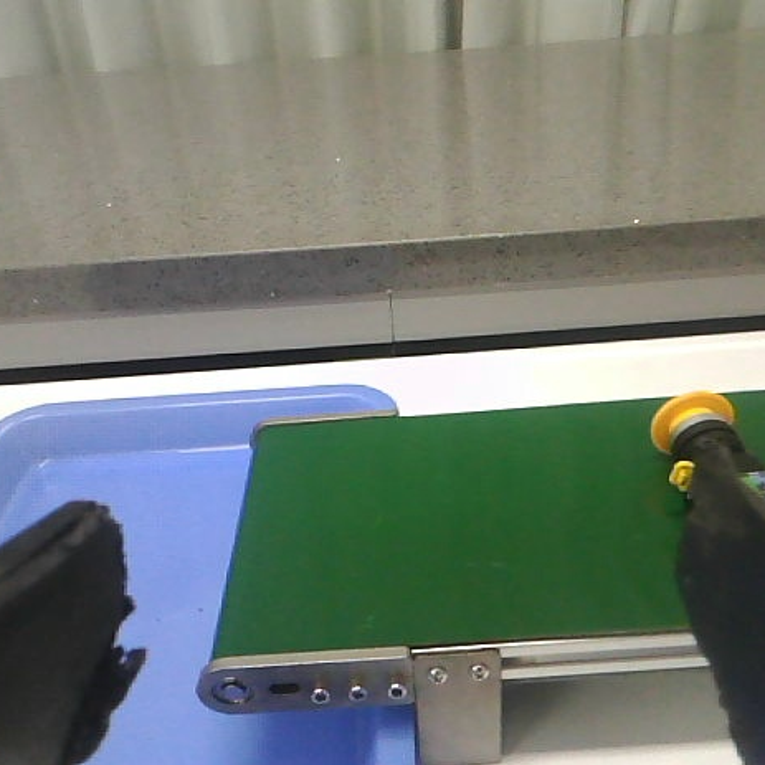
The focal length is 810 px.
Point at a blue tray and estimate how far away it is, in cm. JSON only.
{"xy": [164, 458], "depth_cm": 52.5}
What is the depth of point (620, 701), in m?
0.36
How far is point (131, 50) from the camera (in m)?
1.02
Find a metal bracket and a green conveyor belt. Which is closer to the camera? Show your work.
Metal bracket: at (458, 681), depth: about 31.7 cm
Green conveyor belt: at (503, 524), depth: about 36.3 cm
Comparison: 31.7 < 36.3
Closer: metal bracket
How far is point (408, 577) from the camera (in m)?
0.34
